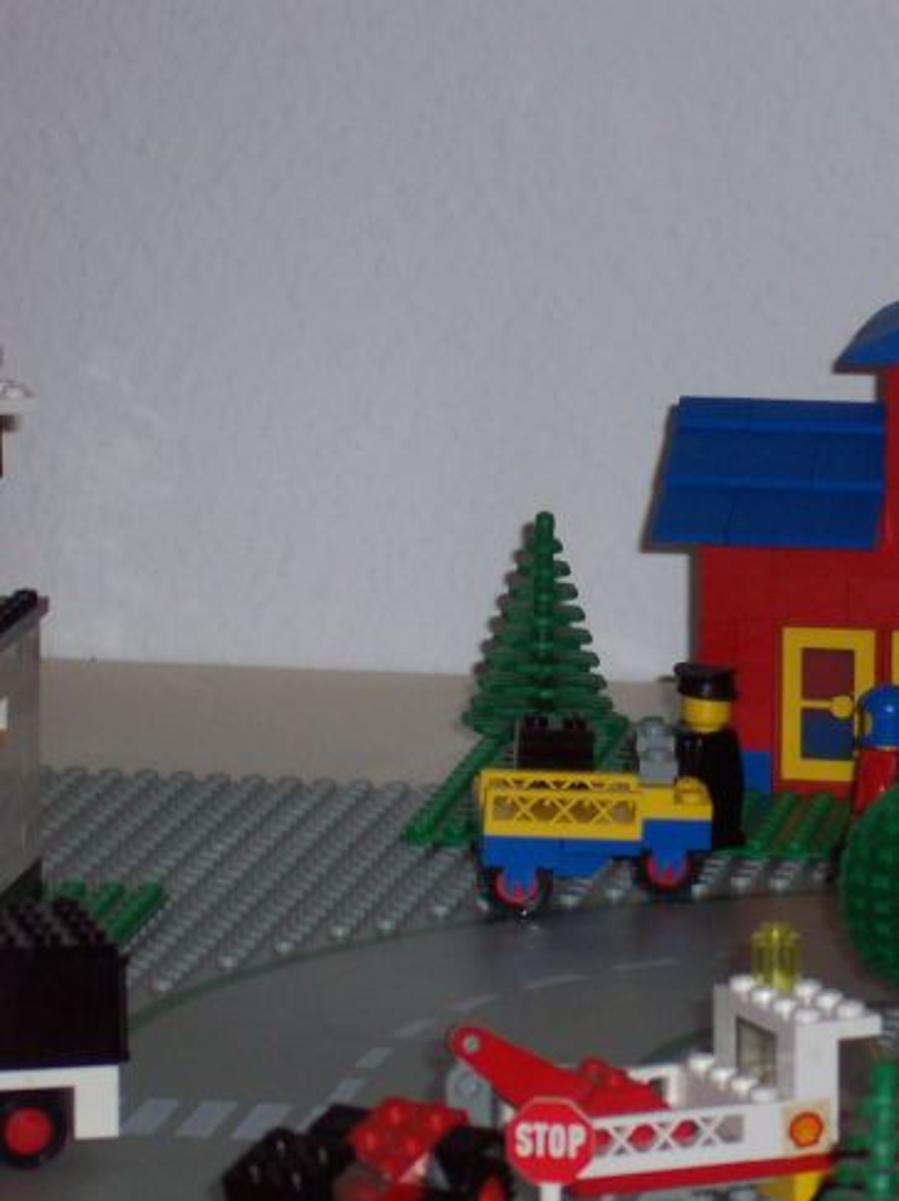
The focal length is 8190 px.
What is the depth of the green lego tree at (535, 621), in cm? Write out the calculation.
Endpoints: (523, 524), (606, 758)
True size ~ 5.3 cm
Size in pixels = sqrt((606 - 523)**2 + (758 - 524)**2) = 248 px
Depth = focal length * true size / size in pixels = 8190 * 5.3 / 248 = 175.0 cm
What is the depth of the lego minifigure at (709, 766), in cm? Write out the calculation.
Endpoints: (700, 663), (717, 851)
True size ~ 4.0 cm
Size in pixels = sqrt((717 - 700)**2 + (851 - 663)**2) = 189 px
Depth = focal length * true size / size in pixels = 8190 * 4.0 / 189 = 173.3 cm
